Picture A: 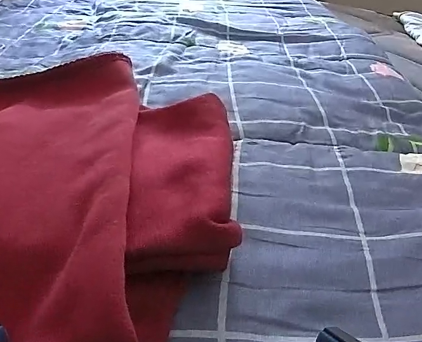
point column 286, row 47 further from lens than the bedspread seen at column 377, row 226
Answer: yes
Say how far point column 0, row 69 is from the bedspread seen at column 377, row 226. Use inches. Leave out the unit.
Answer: 15.1
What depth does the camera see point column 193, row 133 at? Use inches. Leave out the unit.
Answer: 10.2
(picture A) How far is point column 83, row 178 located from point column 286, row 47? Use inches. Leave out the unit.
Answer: 15.4
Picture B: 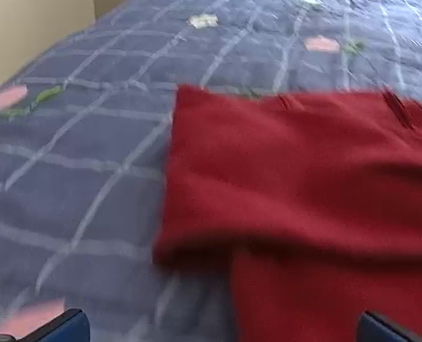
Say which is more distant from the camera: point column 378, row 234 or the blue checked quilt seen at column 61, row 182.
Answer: blue checked quilt seen at column 61, row 182
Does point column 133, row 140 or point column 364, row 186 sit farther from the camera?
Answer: point column 133, row 140
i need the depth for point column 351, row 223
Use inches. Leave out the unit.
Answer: 8.2
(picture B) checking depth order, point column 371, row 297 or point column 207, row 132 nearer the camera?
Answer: point column 371, row 297
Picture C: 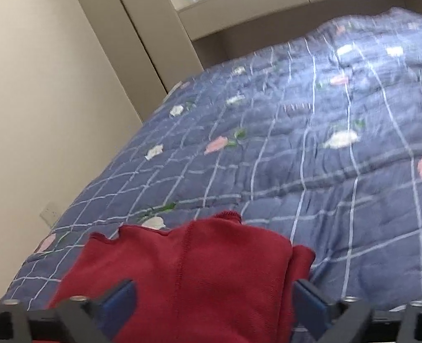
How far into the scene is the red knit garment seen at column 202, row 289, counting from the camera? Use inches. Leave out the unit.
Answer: 8.2
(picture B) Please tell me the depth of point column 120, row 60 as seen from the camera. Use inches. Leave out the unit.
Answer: 16.6
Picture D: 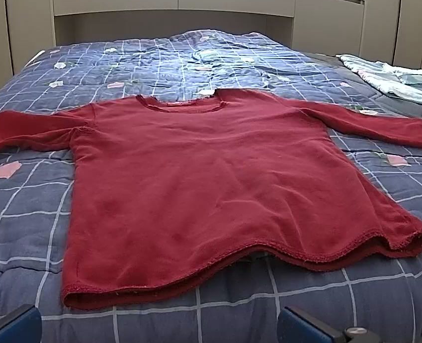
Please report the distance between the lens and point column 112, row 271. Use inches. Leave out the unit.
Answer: 11.3
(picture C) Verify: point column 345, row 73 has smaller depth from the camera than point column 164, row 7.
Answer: yes
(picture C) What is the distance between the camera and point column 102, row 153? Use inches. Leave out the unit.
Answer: 64.8
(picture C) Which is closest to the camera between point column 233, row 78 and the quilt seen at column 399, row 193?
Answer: quilt seen at column 399, row 193
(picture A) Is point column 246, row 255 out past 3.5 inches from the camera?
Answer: yes
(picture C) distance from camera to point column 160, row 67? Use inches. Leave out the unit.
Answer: 70.4
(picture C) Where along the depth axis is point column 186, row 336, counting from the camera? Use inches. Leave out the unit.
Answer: 6.9
